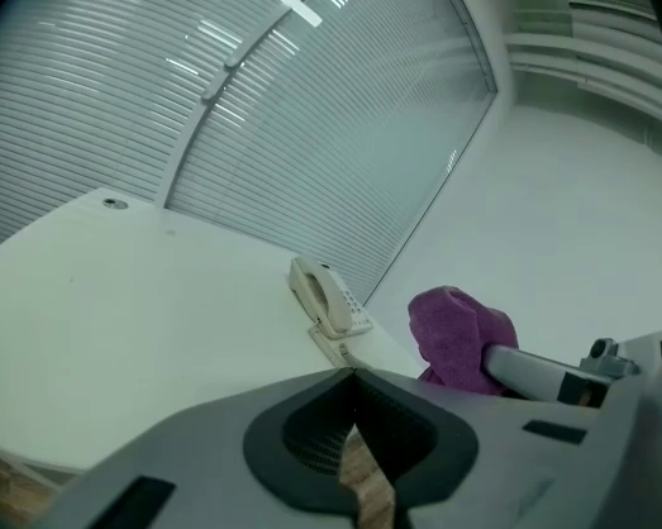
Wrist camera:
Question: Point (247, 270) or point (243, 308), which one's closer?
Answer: Point (243, 308).

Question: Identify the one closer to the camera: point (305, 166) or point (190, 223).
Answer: Point (190, 223).

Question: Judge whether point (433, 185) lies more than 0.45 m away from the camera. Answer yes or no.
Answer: Yes.

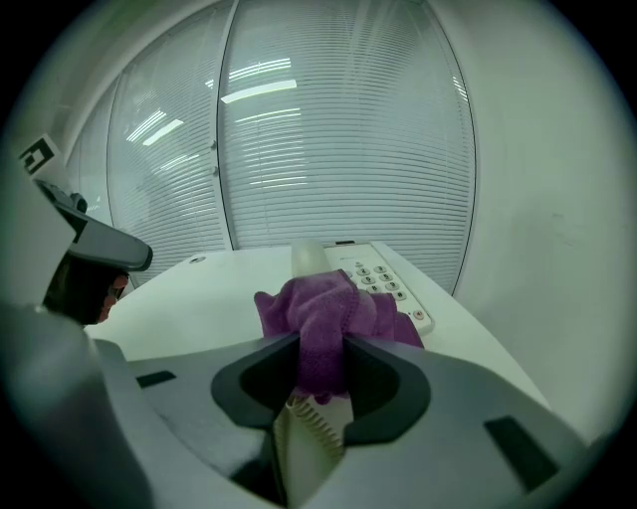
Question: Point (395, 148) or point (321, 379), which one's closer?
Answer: Point (321, 379).

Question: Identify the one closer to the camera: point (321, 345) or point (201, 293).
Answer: Point (321, 345).

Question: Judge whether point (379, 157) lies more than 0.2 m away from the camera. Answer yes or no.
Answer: Yes.

